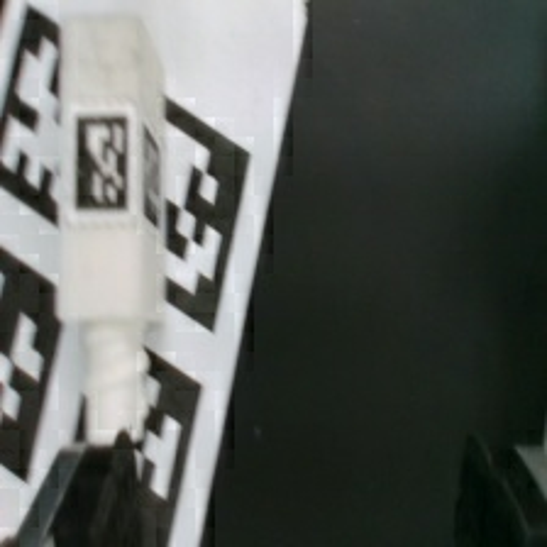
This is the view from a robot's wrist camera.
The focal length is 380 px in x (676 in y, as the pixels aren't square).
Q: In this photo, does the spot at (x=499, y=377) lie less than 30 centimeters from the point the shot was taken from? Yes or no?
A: yes
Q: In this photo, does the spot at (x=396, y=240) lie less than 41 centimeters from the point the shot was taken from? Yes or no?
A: yes
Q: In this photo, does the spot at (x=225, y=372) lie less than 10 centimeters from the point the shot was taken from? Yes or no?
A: no
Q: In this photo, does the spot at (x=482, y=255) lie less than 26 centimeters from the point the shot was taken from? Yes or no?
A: yes
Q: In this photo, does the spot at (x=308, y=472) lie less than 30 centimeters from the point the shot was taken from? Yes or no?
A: yes
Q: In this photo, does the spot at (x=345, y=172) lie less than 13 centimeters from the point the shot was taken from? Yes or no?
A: no
